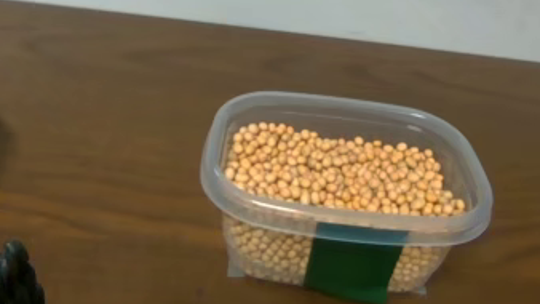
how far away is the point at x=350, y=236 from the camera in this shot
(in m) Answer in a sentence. It's roughly 0.259 m from the lens.
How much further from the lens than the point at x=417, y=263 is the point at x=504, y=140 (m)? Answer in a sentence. Depth difference is 0.175 m.
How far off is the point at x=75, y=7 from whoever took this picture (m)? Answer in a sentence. That's 0.603 m.
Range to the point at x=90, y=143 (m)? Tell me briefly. About 0.400 m.
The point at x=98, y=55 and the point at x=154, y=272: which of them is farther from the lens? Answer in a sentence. That would be the point at x=98, y=55.
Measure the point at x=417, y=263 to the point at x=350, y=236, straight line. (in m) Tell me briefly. Approximately 0.050 m.
